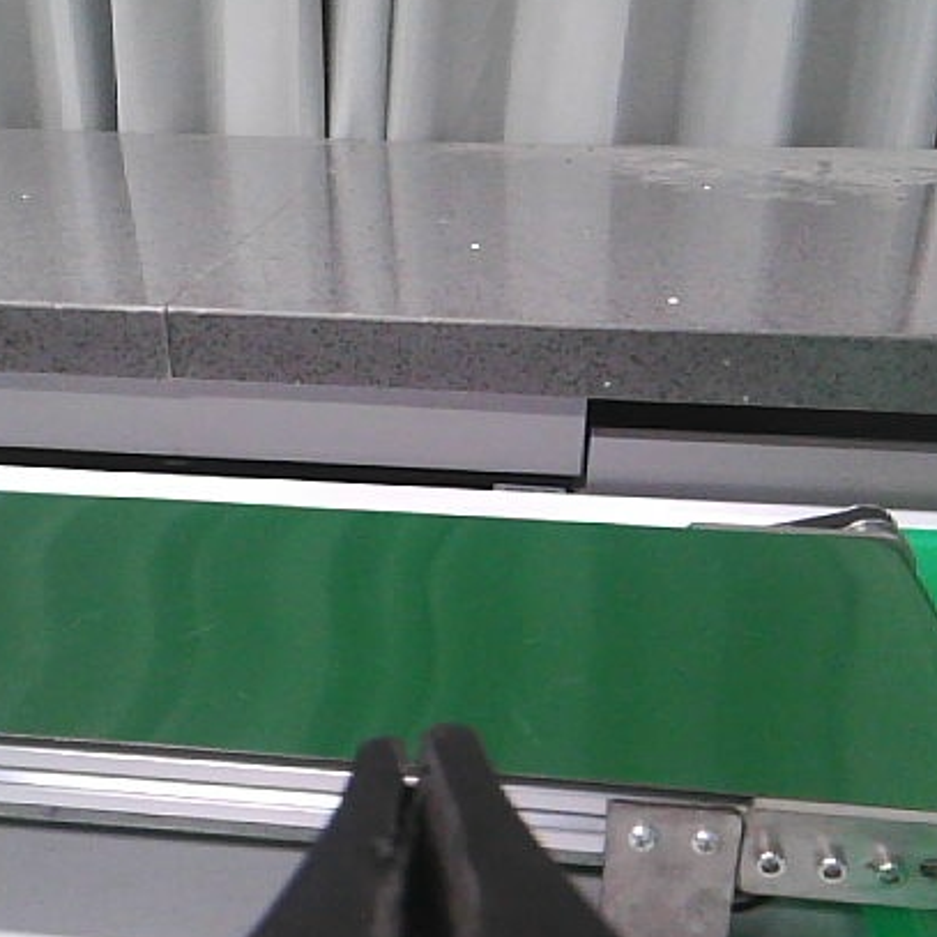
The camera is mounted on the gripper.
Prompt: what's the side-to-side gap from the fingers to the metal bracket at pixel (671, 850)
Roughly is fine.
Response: Probably 6 centimetres to the right.

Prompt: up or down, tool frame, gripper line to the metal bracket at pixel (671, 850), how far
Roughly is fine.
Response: Approximately 12 centimetres down.

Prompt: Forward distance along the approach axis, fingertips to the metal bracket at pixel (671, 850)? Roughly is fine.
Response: Something like 15 centimetres.

